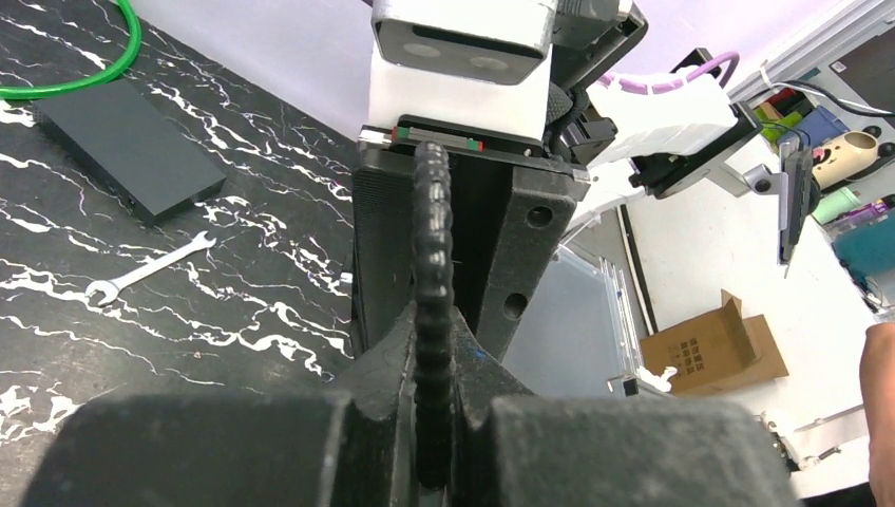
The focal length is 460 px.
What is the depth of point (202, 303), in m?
0.476
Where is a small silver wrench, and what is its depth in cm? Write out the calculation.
Location: (110, 287)
Endpoints: (102, 292), (208, 238)
Apparent size = sqrt((208 - 102)**2 + (292 - 238)**2) = 119 px
Actual size ~ 11.6 cm
Depth = focal length * actual size / apparent size = 460 * 11.6 / 119 = 44.8 cm
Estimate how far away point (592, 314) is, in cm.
92.1
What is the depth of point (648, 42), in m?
0.639
